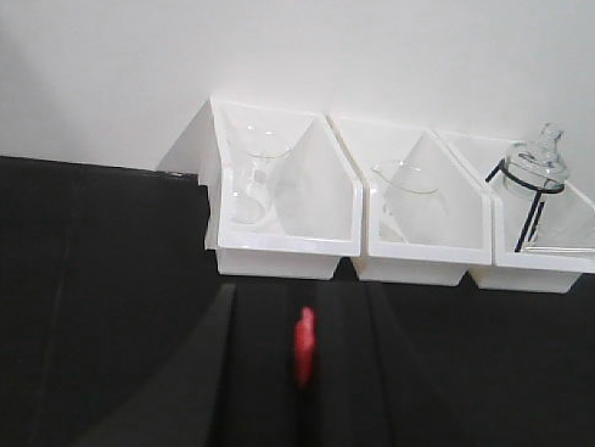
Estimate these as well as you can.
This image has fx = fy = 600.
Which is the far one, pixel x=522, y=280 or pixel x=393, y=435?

pixel x=522, y=280

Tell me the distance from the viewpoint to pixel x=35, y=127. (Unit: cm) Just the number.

72.3

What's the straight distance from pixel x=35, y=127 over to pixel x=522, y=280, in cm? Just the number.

62.0

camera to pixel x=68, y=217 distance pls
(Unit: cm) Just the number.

66.5

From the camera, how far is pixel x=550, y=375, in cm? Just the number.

64.3

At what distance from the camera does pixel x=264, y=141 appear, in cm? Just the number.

77.1

